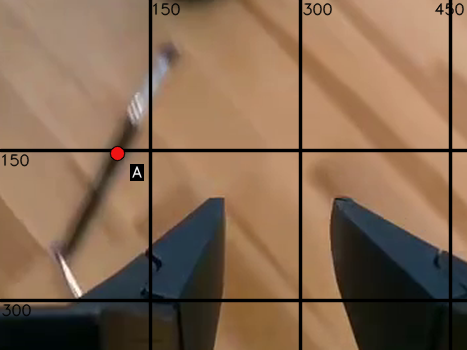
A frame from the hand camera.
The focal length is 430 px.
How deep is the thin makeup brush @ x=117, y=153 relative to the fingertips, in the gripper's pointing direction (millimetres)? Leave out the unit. 130
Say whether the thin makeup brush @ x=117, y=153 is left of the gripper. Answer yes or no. yes
